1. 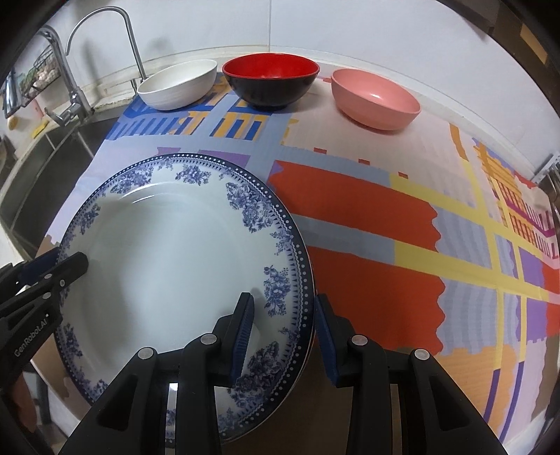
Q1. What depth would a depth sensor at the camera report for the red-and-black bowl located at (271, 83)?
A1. Around 18.0 centimeters.

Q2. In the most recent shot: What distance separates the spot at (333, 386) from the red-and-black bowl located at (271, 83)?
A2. Around 27.4 centimeters.

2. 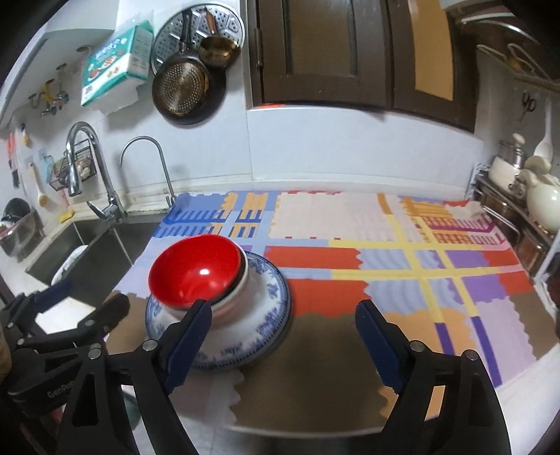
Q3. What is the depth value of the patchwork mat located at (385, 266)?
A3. Around 35.5 centimeters.

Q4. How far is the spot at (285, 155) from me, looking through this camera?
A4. Around 55.0 centimeters.

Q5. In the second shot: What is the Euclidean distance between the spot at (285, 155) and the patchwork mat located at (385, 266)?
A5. Around 38.1 centimeters.

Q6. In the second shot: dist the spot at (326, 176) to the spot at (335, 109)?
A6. Around 19.2 centimeters.

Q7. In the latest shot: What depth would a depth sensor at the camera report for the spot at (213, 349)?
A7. Around 22.7 centimeters.

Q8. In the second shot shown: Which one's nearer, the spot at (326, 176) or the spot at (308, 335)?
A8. The spot at (308, 335).

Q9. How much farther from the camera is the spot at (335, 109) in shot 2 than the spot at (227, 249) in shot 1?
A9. 31.8 centimeters.

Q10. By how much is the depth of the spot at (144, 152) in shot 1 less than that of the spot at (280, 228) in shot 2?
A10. 25.7 centimeters.

